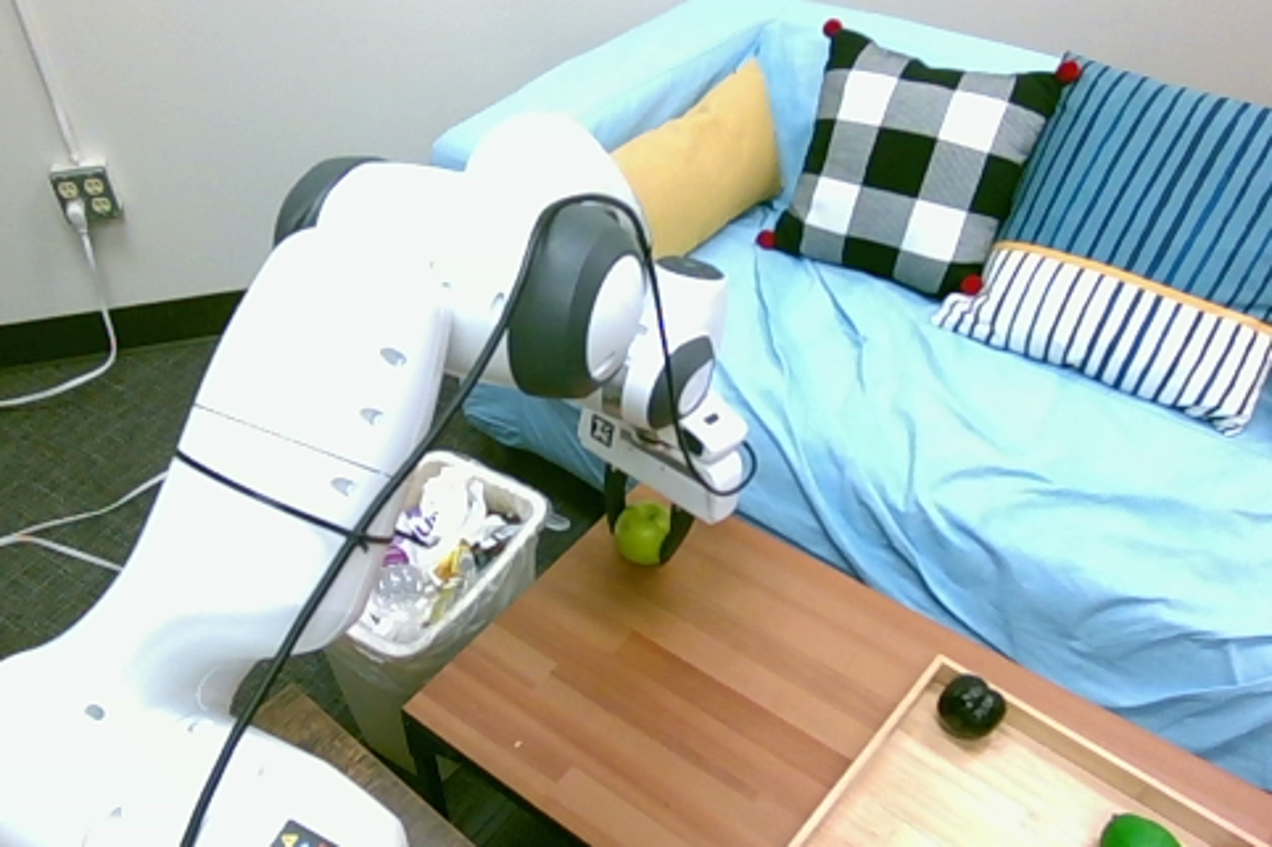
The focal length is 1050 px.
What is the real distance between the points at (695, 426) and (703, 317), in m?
0.118
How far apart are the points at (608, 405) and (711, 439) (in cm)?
13.6
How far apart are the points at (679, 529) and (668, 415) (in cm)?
22.1
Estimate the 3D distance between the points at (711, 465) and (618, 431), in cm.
13.1
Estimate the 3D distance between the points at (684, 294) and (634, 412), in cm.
12.0
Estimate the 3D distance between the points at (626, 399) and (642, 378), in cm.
2.5
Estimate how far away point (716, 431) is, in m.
1.051
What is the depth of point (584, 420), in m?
1.169
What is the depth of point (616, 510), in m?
1.207
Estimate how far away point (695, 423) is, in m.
1.050
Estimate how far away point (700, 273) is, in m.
0.975
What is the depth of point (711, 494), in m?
1.069
